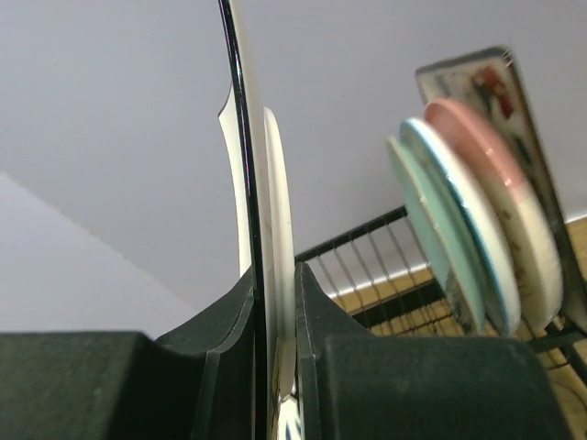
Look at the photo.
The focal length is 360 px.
<question>how far is the blue-rimmed plate near (x=470, y=228) from the point at (x=421, y=108) in real life
A. 10.7 in
B. 6.6 in
C. 28.1 in
D. 17.3 in</question>
<answer>A</answer>
<question>distance from camera to the cream-pink plate near (x=509, y=202)?
A. 1.5 in
B. 2.7 in
C. 4.8 in
D. 8.7 in</question>
<answer>D</answer>
<question>The blue-rimmed plate near (x=470, y=228) is less than 6 in from camera, true?
A. Yes
B. No</question>
<answer>B</answer>
<question>Work out how far the point at (x=116, y=116) is from the camera's viewpoint.
A. 31.4 in
B. 18.4 in
C. 10.8 in
D. 6.3 in</question>
<answer>B</answer>
<question>What's the distance between the square floral plate near (x=486, y=86) and the cream-pink plate near (x=509, y=202)?
A. 3.1 in
B. 6.6 in</question>
<answer>A</answer>
<question>Determine whether the point at (x=505, y=282) is positioned at a distance of less than 20 in from the camera.
A. Yes
B. No</question>
<answer>A</answer>
